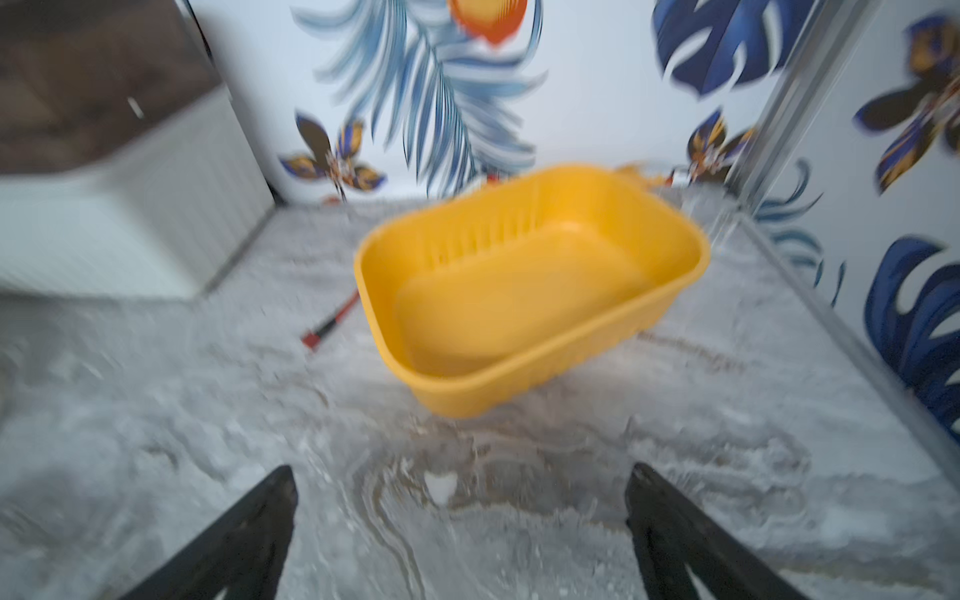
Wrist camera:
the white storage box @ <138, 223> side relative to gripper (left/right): Left.
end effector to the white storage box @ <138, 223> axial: 21.2 cm.
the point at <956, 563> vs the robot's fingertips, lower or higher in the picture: Lower.
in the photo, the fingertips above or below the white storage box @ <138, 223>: Below.
